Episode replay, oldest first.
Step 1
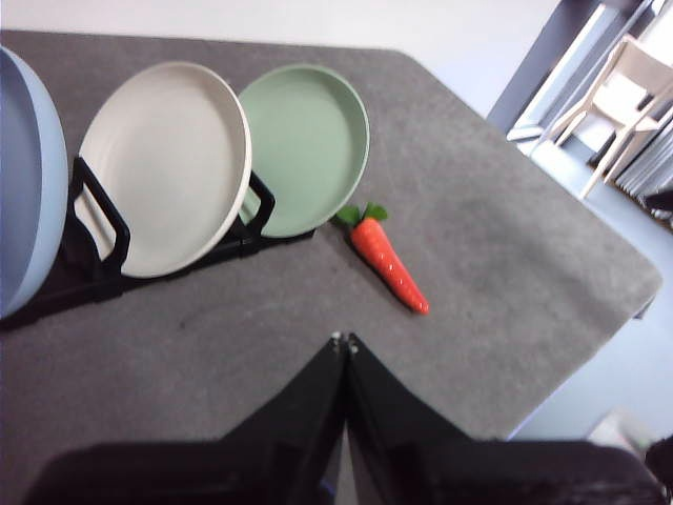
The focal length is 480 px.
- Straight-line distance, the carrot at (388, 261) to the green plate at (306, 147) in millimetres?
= 167
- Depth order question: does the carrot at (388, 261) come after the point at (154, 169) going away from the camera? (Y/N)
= Y
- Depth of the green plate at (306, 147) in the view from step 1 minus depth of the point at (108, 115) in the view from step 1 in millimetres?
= 89
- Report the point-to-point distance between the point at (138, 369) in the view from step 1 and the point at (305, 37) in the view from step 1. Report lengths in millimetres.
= 776
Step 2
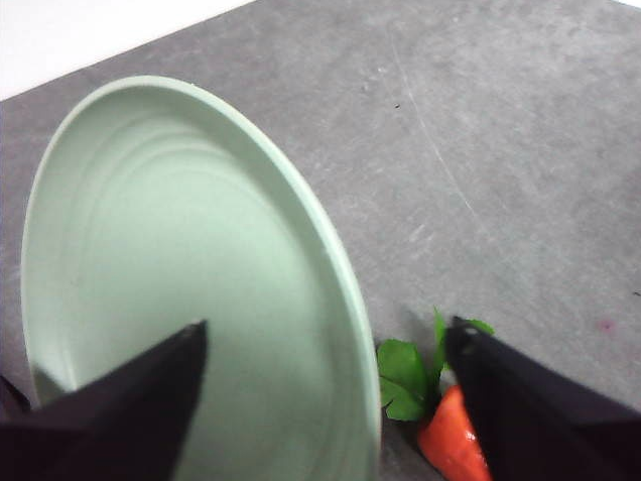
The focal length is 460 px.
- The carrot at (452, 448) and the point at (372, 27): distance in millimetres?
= 473
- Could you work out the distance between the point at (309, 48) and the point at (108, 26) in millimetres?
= 210
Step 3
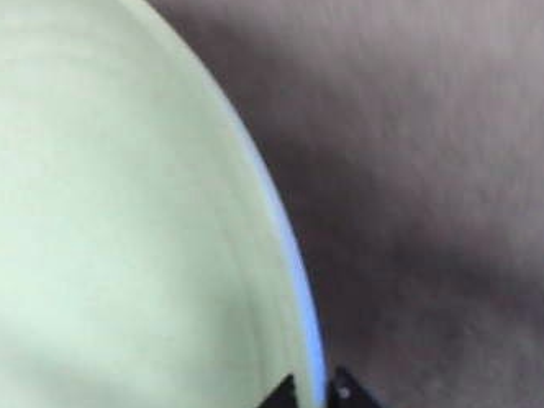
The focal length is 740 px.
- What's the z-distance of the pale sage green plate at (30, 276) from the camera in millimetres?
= 190
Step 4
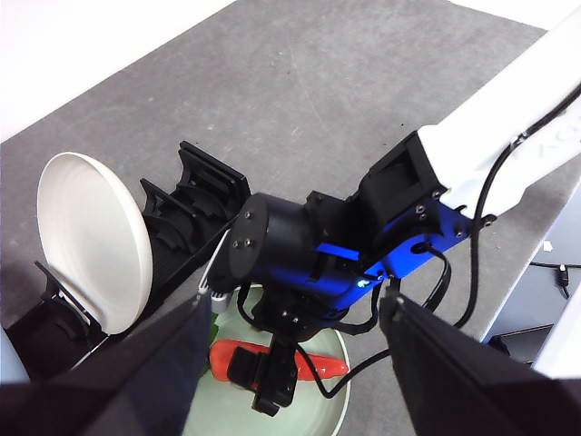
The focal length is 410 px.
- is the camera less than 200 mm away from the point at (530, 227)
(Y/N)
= N
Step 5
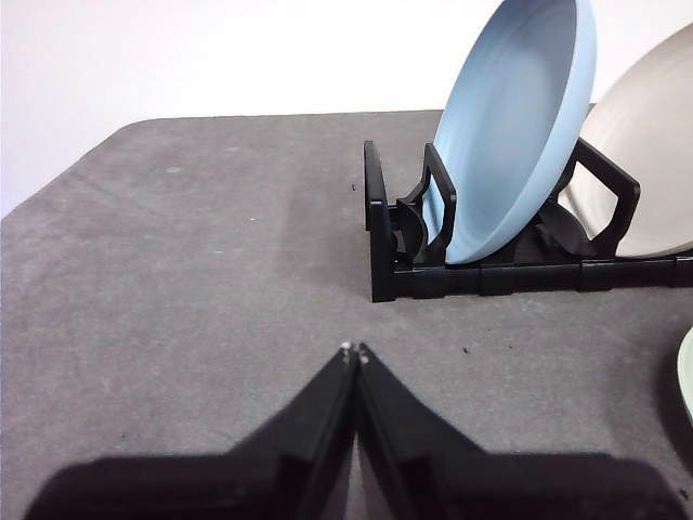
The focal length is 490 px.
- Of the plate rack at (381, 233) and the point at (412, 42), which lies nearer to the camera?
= plate rack at (381, 233)
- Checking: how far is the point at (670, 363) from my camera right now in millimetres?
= 292
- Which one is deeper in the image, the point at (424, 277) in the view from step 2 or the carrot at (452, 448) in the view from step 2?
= point at (424, 277) in the view from step 2
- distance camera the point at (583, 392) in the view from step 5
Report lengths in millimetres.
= 276
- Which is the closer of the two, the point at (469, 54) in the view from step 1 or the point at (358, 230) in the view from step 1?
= point at (358, 230) in the view from step 1
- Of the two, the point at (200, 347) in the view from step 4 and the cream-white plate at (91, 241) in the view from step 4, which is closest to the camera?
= point at (200, 347) in the view from step 4
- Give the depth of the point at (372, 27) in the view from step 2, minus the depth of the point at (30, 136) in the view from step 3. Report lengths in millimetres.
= 352
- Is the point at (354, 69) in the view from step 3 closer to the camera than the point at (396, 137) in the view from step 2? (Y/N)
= Y
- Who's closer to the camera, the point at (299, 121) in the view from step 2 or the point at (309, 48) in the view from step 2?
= point at (299, 121) in the view from step 2
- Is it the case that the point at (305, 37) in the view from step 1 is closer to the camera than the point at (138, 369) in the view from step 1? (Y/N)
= N
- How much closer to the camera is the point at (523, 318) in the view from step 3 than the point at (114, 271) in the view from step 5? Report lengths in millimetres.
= 162
